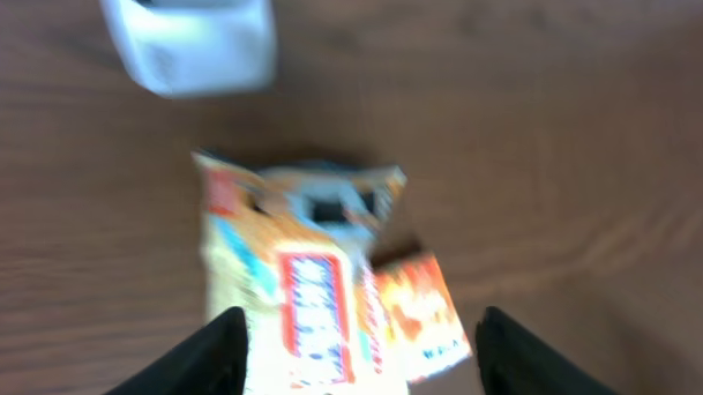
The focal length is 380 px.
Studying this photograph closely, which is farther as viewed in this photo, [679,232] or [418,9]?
[679,232]

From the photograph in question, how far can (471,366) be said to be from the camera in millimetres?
283

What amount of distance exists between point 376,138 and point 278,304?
0.15m

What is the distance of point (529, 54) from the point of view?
0.38m

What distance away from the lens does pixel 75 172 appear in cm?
24.3

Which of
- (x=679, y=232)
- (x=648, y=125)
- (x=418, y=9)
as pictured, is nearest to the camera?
(x=418, y=9)

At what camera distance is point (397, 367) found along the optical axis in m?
0.23

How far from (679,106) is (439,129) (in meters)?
0.32

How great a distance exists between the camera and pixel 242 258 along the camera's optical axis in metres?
0.23

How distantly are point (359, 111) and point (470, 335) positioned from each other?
199mm

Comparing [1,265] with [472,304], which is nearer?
[1,265]

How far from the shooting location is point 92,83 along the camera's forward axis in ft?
0.85

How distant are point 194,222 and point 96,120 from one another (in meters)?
0.10

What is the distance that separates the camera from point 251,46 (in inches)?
9.68

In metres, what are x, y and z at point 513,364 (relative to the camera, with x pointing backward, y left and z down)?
(-0.069, -0.030, 0.031)

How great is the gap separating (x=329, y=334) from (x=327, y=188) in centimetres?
8.9

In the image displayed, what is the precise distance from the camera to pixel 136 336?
231 mm

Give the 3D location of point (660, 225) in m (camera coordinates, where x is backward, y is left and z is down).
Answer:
(-0.371, -0.315, 0.029)

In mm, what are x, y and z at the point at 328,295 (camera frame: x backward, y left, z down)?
(-228, 14, 59)

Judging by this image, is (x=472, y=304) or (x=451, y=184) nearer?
(x=472, y=304)

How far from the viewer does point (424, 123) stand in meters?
0.32

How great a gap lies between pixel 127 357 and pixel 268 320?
8.8 cm

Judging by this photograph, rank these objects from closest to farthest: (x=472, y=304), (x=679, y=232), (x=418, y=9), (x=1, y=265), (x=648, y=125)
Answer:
(x=1, y=265) < (x=472, y=304) < (x=418, y=9) < (x=679, y=232) < (x=648, y=125)
